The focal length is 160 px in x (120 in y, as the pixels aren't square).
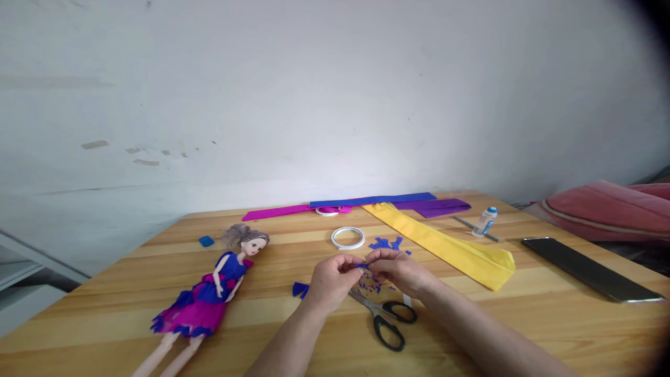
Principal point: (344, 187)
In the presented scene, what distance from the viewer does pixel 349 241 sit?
450 millimetres

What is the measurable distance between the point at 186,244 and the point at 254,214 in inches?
7.96

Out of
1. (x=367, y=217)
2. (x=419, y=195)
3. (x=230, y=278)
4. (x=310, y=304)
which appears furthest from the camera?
(x=419, y=195)

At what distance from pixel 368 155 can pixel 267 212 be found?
47.2 cm

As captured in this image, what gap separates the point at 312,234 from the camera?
488 mm

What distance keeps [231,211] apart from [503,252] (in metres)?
0.862

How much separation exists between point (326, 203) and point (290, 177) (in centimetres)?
19.2

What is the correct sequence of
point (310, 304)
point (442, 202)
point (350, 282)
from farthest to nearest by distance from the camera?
point (442, 202) > point (350, 282) > point (310, 304)

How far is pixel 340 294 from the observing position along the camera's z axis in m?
0.240

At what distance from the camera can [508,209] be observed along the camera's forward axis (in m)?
0.583

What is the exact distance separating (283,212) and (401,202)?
0.451 metres

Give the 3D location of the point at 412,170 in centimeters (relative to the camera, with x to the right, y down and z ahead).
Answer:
(27.6, -9.3, 66.4)

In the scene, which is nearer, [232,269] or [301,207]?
[232,269]

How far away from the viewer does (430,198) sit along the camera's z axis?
0.654m

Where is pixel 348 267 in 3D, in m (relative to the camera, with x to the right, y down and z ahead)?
(0.008, 0.202, 0.314)

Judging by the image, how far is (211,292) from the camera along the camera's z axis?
0.967 feet

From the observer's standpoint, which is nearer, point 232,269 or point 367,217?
point 232,269

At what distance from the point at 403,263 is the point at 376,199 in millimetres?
407

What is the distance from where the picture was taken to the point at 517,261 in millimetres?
368

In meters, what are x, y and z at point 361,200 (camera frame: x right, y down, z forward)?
(0.070, 0.070, 0.658)

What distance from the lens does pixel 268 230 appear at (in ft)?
1.712

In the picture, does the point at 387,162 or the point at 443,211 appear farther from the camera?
the point at 387,162

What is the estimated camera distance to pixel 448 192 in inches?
26.30
